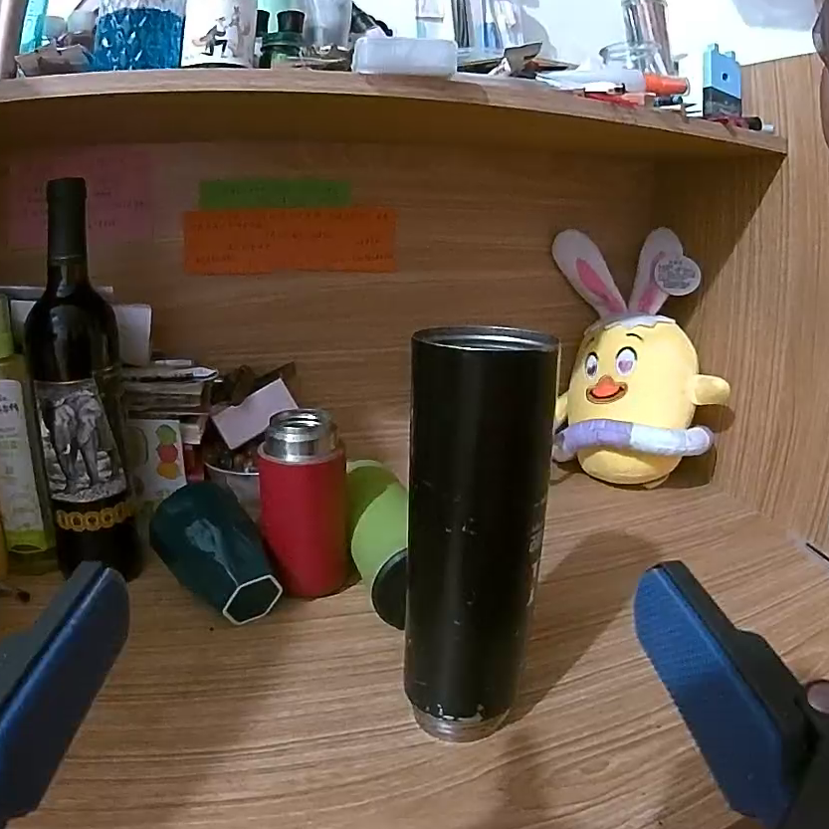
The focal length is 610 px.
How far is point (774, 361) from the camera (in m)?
0.506
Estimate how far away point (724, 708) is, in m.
0.072
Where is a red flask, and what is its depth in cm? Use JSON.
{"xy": [302, 501], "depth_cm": 40.0}
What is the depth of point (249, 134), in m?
0.505
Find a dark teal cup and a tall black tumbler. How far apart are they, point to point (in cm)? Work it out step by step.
Dark teal cup: pixel (213, 546), depth ~ 38.5 cm
Tall black tumbler: pixel (477, 527), depth ~ 24.9 cm
Difference in the image plane ~ 15.7 cm
Depth difference = 38.5 - 24.9 = 13.6 cm
Total distance = sqrt(difference in the image plane**2 + depth difference**2) = sqrt(15.7**2 + 13.6**2) = 20.8 cm
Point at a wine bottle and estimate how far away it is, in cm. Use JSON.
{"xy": [81, 406], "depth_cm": 37.4}
